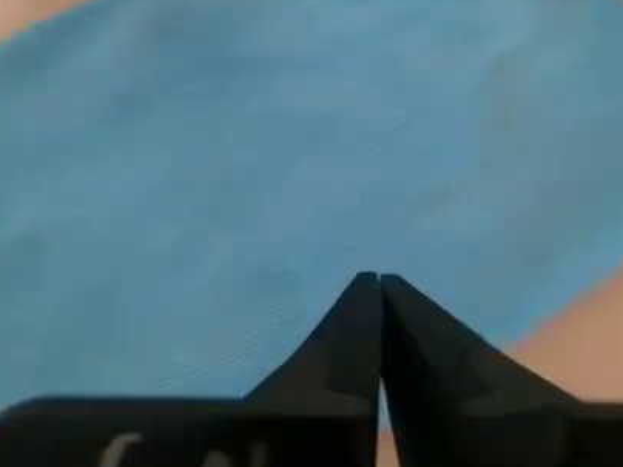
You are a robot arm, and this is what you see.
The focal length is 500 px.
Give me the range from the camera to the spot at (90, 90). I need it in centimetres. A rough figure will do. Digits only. 21
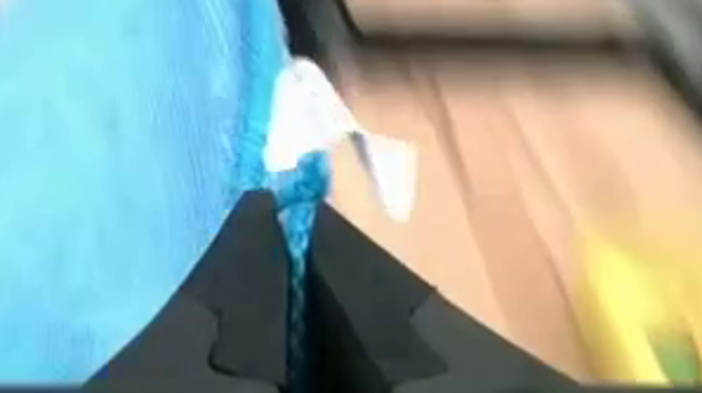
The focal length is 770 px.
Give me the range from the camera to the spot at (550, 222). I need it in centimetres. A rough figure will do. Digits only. 61
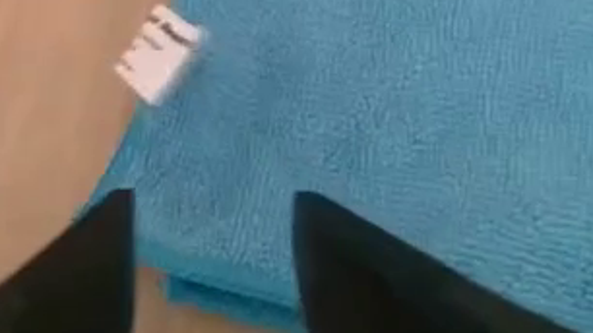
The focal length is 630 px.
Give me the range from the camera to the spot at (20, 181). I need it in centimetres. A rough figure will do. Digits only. 16
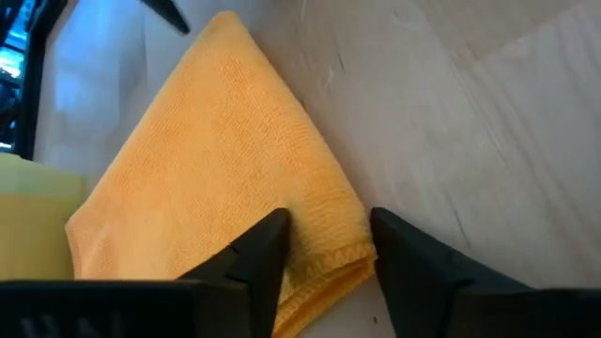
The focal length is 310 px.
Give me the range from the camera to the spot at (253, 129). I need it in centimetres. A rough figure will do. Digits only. 13
